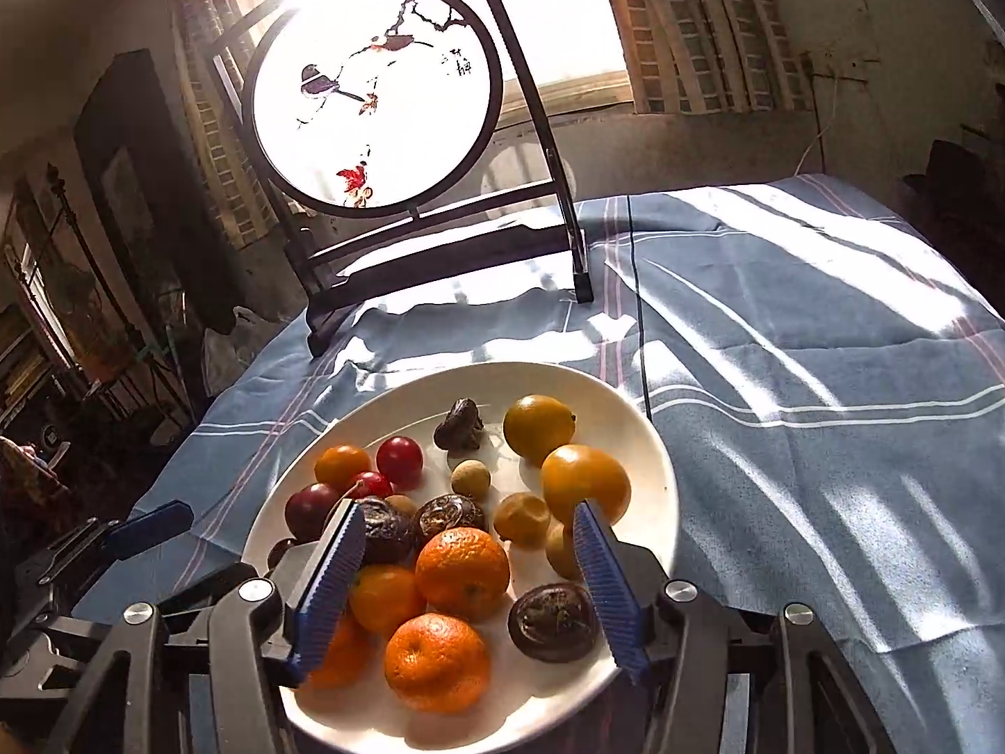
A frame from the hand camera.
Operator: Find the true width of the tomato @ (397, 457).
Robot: 3.1 cm
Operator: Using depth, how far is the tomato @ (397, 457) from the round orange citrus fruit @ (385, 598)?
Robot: 10.5 cm
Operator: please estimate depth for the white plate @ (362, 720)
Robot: 15.1 cm
